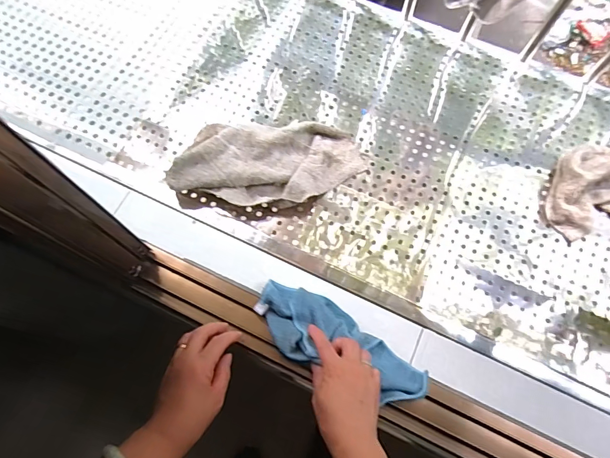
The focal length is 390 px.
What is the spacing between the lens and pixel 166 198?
0.606 m

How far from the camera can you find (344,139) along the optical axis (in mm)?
646

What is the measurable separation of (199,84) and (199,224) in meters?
0.265

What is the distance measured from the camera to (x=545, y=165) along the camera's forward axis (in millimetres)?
637

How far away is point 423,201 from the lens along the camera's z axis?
2.011 feet

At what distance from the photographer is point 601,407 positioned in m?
0.515

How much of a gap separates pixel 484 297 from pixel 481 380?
4.50 inches

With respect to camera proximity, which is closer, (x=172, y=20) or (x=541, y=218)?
(x=541, y=218)

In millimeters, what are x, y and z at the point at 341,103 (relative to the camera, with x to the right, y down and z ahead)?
(65, -221, 681)

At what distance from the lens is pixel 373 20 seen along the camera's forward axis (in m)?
0.734

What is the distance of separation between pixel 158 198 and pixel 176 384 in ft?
1.010

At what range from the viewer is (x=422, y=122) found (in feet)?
2.196

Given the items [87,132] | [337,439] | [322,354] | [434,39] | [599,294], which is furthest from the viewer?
[434,39]

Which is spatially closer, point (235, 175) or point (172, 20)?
point (235, 175)

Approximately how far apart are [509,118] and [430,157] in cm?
16.3

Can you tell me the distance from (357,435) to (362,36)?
66.1 centimetres

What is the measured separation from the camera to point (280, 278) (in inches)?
22.10

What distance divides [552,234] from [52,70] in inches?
35.00

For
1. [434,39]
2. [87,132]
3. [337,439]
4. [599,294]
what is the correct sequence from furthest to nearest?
[434,39] → [87,132] → [599,294] → [337,439]

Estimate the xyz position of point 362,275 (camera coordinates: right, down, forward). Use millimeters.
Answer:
(84, 69, 570)

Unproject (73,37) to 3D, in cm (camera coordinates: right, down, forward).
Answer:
(-43.0, -35.6, 72.0)

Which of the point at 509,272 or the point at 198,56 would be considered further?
the point at 198,56

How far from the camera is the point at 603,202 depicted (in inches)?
23.46
